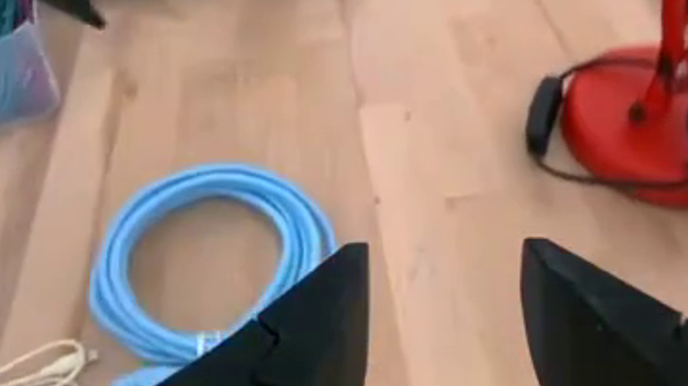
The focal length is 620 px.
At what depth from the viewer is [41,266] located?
0.417 m

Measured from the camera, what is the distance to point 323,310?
3.06 inches

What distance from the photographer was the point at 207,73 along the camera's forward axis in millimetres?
527

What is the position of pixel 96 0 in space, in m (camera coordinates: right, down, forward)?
(-0.242, -0.189, 0.611)

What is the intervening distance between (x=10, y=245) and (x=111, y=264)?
0.339ft

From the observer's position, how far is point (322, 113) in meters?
0.486

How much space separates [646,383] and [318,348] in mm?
35

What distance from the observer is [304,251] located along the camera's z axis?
0.395m

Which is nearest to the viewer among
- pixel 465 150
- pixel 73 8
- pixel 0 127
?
pixel 73 8

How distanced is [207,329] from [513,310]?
18.3 cm

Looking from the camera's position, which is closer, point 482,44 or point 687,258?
point 687,258

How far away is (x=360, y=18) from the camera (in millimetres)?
563

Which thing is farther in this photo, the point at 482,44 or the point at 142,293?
the point at 482,44

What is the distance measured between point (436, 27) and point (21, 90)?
1.127 ft

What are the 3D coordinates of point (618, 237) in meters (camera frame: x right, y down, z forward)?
(0.179, 0.029, 0.394)

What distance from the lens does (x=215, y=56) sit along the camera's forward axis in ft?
1.776

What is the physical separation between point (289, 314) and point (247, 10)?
0.545m

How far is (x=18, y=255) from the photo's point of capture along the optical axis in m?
0.425

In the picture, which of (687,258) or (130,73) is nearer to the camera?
(687,258)

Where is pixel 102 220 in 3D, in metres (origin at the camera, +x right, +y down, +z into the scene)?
(-0.165, 0.018, 0.437)

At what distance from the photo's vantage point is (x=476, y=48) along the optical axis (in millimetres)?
523

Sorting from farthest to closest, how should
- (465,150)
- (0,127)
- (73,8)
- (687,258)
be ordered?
(0,127) → (465,150) → (687,258) → (73,8)

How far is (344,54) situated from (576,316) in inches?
18.58
